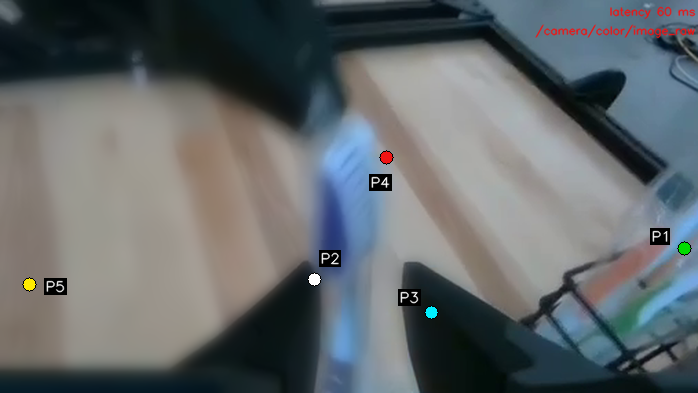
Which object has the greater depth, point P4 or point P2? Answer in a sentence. Point P4 is deeper.
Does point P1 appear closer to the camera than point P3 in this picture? No
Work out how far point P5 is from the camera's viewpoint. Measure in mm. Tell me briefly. Roughly 259 mm from the viewpoint.
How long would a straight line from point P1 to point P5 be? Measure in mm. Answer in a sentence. That's roughly 340 mm.
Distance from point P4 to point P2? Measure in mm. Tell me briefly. Looks like 310 mm.
